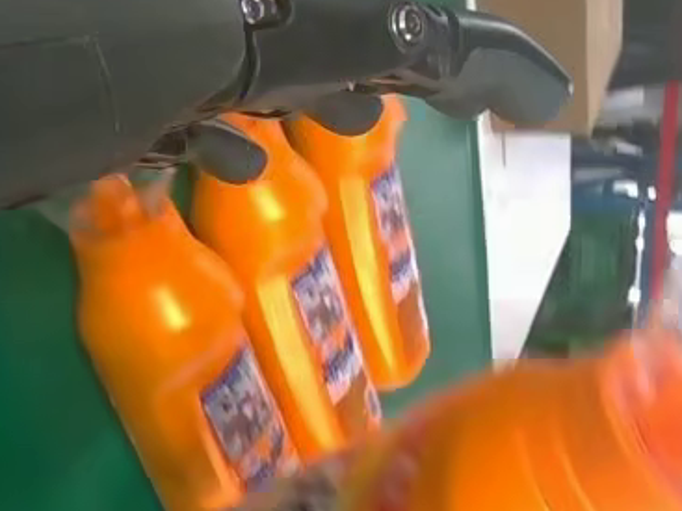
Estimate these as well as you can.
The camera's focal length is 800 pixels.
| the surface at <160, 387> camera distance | 38 cm. |
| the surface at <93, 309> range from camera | 37 cm. |
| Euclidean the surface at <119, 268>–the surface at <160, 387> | 6 cm. |
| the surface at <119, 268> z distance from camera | 36 cm. |
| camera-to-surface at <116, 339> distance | 37 cm. |
